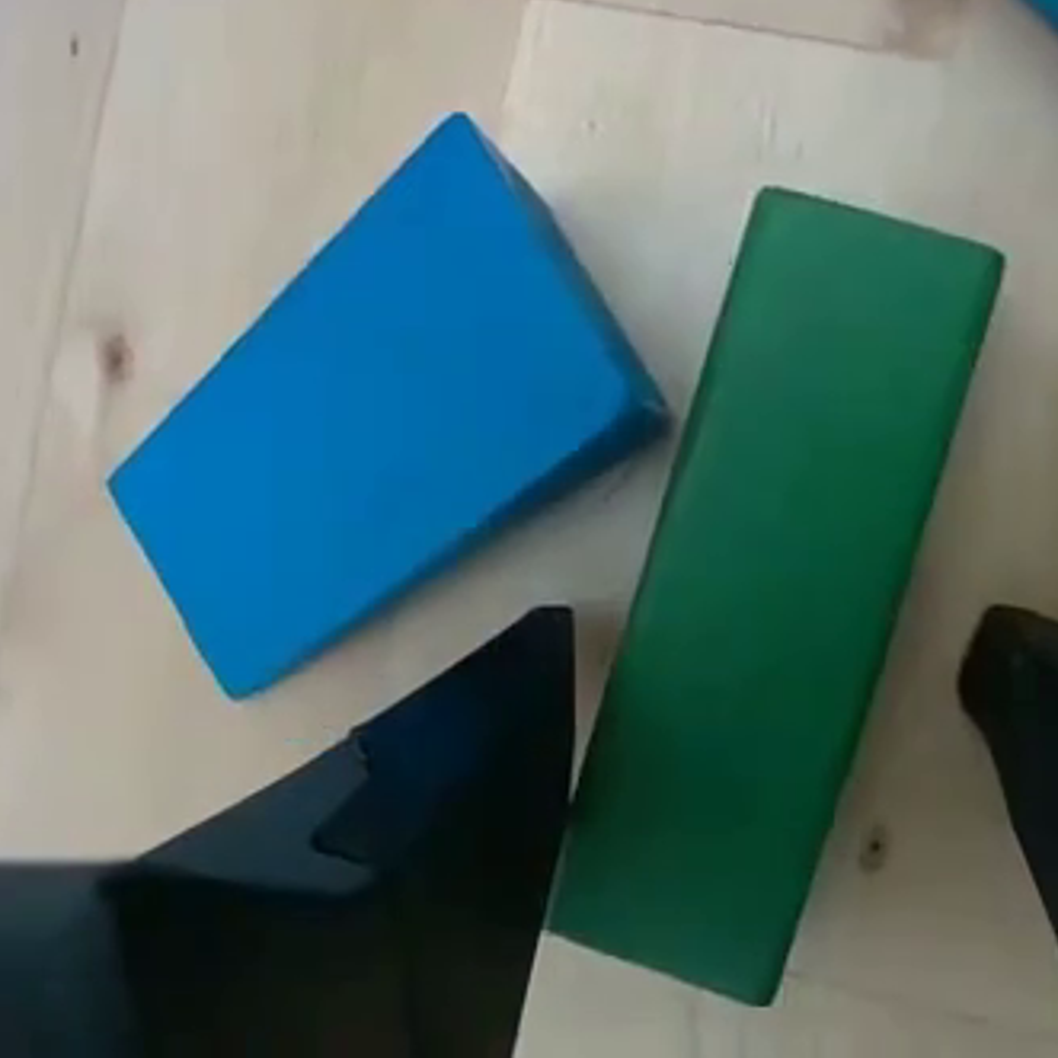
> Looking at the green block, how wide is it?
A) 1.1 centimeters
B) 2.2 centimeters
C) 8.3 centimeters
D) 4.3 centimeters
B
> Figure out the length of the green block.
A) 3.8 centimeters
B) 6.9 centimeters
B
